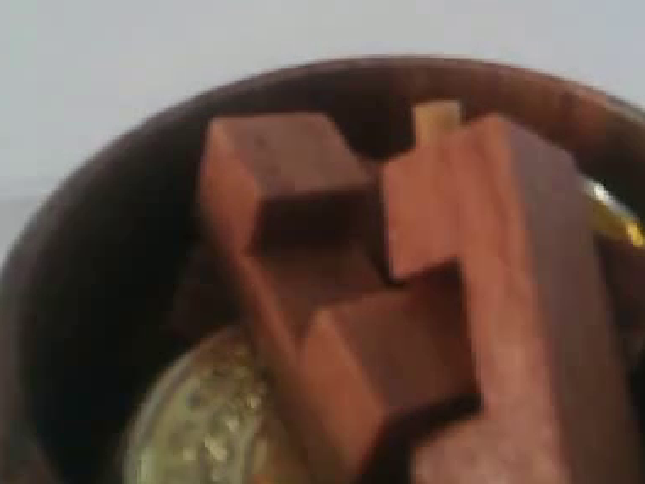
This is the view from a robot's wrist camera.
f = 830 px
Between point 109,97 and point 452,78, which is at greater depth?
[1] point 109,97 [2] point 452,78
Answer: 1
What is the distance between the camera and point 373,16?
[1] 10.8 inches [2] 23.2 inches [3] 5.0 inches
Answer: 1
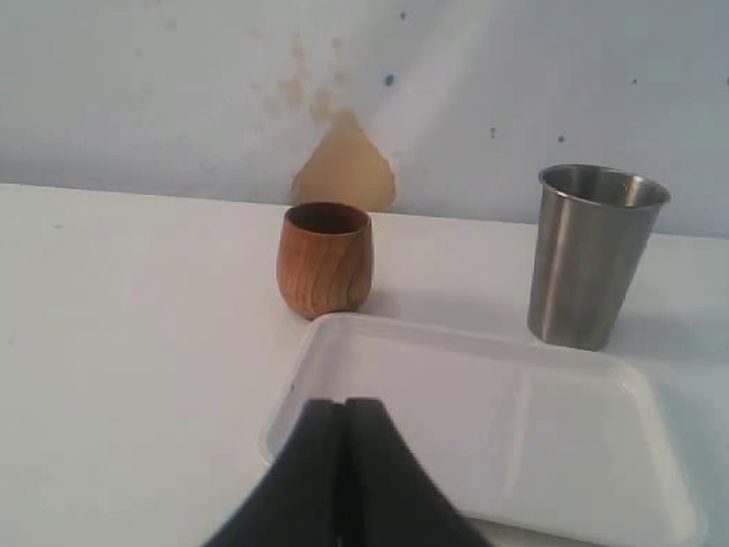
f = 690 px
Between point 335,215 and the tray at 502,432, which is at greater depth?
[1] point 335,215 [2] the tray at 502,432
Answer: 1
What is the distance between the camera and point 309,10?
[1] 37.9 inches [2] 26.4 inches
Answer: 2
